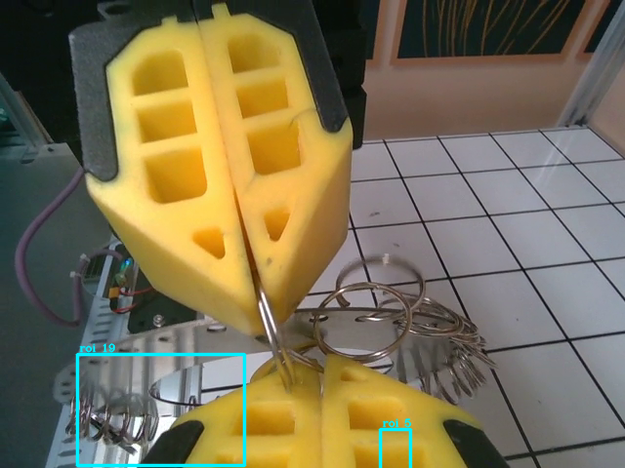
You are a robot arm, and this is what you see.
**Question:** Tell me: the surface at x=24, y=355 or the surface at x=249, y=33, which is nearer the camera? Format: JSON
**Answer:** {"estimate": "surface at x=249, y=33"}

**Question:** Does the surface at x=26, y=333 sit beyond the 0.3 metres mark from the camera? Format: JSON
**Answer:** {"estimate": true}

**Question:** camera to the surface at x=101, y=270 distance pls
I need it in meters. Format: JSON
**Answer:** {"estimate_m": 0.479}

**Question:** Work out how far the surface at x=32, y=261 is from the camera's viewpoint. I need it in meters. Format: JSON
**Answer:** {"estimate_m": 0.485}

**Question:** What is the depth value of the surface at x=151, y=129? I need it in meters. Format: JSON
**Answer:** {"estimate_m": 0.076}

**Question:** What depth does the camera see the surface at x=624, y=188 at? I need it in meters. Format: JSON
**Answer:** {"estimate_m": 0.604}

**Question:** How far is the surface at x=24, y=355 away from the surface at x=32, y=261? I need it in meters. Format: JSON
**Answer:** {"estimate_m": 0.136}

